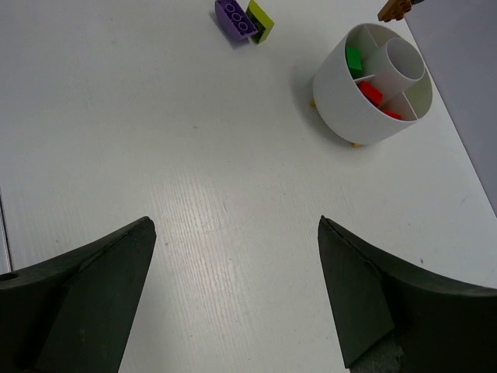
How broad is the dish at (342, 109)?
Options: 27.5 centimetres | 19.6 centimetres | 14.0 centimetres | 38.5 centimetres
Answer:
14.0 centimetres
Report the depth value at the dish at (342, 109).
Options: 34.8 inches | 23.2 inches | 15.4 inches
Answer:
15.4 inches
